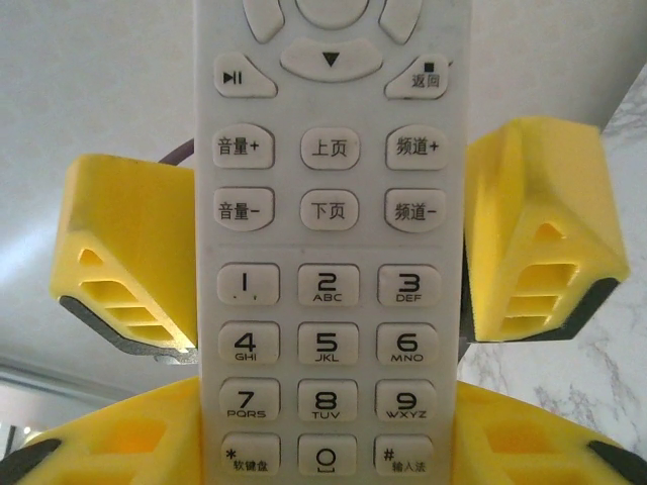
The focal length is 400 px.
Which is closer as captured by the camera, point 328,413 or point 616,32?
point 328,413

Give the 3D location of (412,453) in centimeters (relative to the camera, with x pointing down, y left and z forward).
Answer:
(3.8, -1.6, 7.2)

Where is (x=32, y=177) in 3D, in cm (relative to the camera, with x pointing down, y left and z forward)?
(-10.1, 42.9, 58.1)

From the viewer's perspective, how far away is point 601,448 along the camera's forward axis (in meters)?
0.06

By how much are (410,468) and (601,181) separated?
6.2 cm

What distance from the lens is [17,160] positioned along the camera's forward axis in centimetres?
56.9

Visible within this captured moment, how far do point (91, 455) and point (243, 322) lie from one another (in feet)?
0.10

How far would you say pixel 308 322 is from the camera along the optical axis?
70 millimetres

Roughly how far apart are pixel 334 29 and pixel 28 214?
27.87 inches

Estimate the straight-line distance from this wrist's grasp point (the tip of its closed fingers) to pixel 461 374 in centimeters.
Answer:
65.8

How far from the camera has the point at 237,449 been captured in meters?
0.07

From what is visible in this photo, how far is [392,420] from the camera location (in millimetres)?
71

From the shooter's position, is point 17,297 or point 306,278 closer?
point 306,278

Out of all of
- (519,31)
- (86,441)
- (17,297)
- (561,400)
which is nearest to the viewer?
(86,441)

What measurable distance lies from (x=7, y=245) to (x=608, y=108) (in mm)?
971

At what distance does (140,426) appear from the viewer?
0.232ft

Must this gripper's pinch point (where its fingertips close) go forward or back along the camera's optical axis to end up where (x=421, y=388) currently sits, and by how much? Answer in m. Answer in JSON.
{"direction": "back", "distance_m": 0.022}

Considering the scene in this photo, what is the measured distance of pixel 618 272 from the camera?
2.96 inches

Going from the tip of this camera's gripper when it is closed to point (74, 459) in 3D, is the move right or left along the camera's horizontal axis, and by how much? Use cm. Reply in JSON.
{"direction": "left", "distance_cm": 3.8}

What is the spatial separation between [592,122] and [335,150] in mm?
716

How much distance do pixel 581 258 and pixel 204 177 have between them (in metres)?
0.07

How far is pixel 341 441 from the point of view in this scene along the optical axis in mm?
71

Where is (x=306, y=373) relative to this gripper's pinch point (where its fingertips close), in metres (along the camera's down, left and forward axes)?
(-0.013, 0.004, -0.022)

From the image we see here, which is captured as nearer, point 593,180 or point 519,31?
point 593,180

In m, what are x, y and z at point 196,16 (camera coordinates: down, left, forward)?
(-0.039, 0.021, 0.067)

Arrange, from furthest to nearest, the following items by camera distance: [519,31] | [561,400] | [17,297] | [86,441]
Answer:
[17,297] → [519,31] → [561,400] → [86,441]

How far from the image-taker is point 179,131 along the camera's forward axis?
564 mm
